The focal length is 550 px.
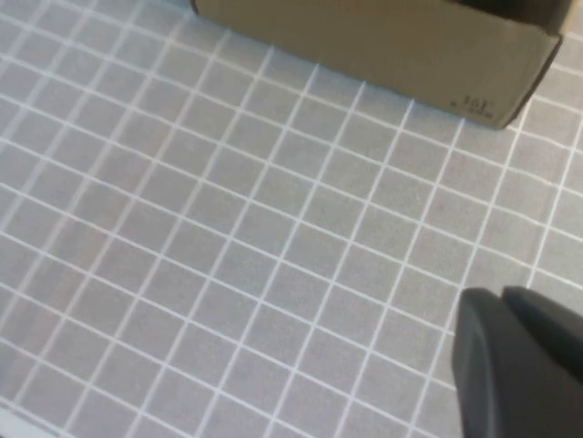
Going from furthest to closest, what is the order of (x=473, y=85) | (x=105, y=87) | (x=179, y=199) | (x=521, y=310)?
(x=105, y=87)
(x=179, y=199)
(x=473, y=85)
(x=521, y=310)

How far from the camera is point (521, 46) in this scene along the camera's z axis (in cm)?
39.2

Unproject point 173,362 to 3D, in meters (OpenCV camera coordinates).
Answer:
(-0.089, 0.110, 0.441)

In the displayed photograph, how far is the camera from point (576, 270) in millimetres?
447

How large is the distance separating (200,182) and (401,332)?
21.6 cm

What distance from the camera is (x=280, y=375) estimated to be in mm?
433

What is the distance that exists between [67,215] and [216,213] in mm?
132

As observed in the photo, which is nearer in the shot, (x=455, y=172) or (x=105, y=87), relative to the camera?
(x=455, y=172)

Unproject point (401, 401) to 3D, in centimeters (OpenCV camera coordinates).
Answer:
(8.9, 13.4, 42.1)

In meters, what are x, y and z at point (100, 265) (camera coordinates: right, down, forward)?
(-0.158, 0.035, 0.473)

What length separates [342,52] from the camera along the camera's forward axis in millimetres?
493

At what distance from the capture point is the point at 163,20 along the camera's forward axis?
1.812 ft

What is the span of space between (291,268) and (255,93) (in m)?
0.175

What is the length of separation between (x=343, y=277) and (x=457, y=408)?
5.14 inches

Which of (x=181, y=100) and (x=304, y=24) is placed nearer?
(x=304, y=24)

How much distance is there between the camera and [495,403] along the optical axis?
0.095 meters

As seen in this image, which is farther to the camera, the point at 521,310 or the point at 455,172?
the point at 455,172

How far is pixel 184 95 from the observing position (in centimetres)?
52.4

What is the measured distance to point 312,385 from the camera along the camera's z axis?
0.429 meters

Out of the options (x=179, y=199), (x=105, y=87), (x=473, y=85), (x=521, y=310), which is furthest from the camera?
(x=105, y=87)

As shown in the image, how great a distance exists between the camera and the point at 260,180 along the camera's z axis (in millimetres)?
491

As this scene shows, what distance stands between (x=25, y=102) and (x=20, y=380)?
261 millimetres

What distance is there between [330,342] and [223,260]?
11.3cm
